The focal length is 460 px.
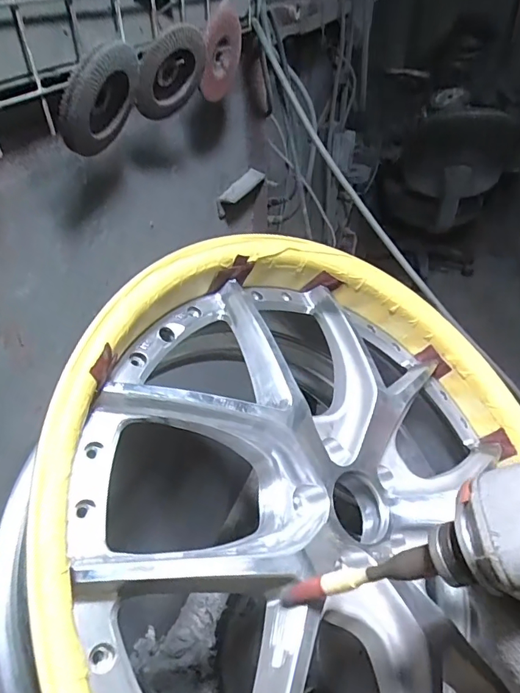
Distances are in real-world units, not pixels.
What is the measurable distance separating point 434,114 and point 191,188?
128.6 cm

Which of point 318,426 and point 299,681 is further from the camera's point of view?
point 318,426

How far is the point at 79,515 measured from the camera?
29.9 centimetres

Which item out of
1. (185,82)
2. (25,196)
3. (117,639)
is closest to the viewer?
(117,639)

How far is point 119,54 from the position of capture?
0.379 meters

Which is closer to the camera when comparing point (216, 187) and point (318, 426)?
point (318, 426)

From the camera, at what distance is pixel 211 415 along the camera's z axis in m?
0.344

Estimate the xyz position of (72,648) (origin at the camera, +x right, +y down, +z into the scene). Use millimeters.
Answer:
(-90, 146, 221)

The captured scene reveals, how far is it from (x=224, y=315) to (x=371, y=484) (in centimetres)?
20.3

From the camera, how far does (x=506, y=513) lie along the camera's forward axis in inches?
7.89

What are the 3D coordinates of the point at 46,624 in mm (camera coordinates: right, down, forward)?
(-100, 131, 216)

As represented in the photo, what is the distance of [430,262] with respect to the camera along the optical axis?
2014 mm

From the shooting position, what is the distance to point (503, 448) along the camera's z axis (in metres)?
0.517

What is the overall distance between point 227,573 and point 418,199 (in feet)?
5.827

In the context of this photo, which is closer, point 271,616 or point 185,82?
point 271,616

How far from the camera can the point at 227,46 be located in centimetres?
53.0

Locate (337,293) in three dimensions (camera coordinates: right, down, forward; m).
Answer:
(0.087, -0.059, 0.518)

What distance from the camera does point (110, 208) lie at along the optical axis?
52.3 centimetres

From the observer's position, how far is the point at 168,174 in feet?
1.953

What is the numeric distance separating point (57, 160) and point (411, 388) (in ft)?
1.335

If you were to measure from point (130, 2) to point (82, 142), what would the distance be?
0.141 metres

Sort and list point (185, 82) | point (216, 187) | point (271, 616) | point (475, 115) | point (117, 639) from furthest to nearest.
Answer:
point (475, 115) > point (216, 187) > point (185, 82) > point (271, 616) > point (117, 639)

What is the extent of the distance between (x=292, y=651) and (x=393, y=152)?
1.720 metres
